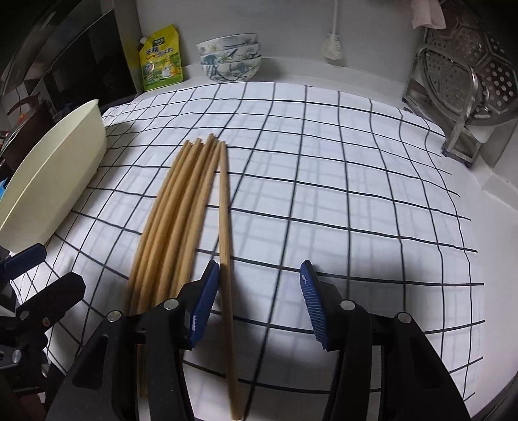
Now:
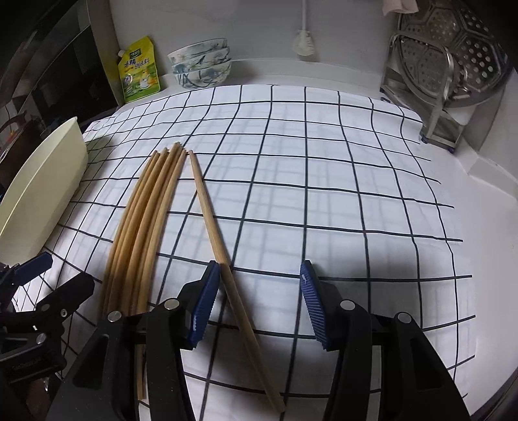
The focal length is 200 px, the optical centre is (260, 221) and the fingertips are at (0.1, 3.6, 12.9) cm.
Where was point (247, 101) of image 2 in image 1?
[281, 99]
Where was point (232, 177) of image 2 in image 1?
[274, 174]
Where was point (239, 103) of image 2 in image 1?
[272, 101]
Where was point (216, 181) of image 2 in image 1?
[257, 177]
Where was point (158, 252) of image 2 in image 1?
[197, 247]
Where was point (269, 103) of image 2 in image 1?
[303, 103]
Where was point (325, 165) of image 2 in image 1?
[361, 171]
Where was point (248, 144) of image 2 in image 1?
[286, 143]
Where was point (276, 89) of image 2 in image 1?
[310, 90]
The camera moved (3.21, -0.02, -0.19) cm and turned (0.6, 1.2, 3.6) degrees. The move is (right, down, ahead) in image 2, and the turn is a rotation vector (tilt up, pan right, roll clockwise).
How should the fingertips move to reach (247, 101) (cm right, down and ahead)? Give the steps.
Match in image 1: (281, 99)
Lens distortion: too large to triangulate
Depth ≈ 25.3 cm
Right of the camera ≈ -1.8 cm
Down from the camera ≈ -17.4 cm
Offset = (right, down, depth) - fingertips = (-1.8, -17.4, 25.3) - (0.1, 3.6, 12.9) = (-1.9, -21.0, 12.4) cm
Between the fingers? no
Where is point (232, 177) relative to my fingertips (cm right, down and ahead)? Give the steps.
Match in image 1: (274, 174)
Lens distortion: small
Corrected for the turn = (274, 174) rotated by (-0.6, -1.2, -3.6) degrees = (267, 176)
Disparity in x = 267 - 232 = 35 px
Pixels from centre = 267 - 260 = 7 px
Depth = (focal length · move right - pixels from centre · move ahead) / disparity = (200 · 3.21 - 7 · (-0.19)) / 35 = (642 - (-1.33)) / 35 = 643.33 / 35 = 18.4 cm
Right of the camera = (x - centre x) · depth / focal length = (232 - 260) · 18.4 / 200 = -2.6 cm
Down from the camera = (y - centre y) · depth / focal length = (177 - 221) · 18.4 / 200 = -4.0 cm
Offset = (right, down, depth) - fingertips = (-2.6, -4.0, 18.4) - (0.1, 3.6, 12.9) = (-2.7, -7.6, 5.5) cm
Between the fingers? no
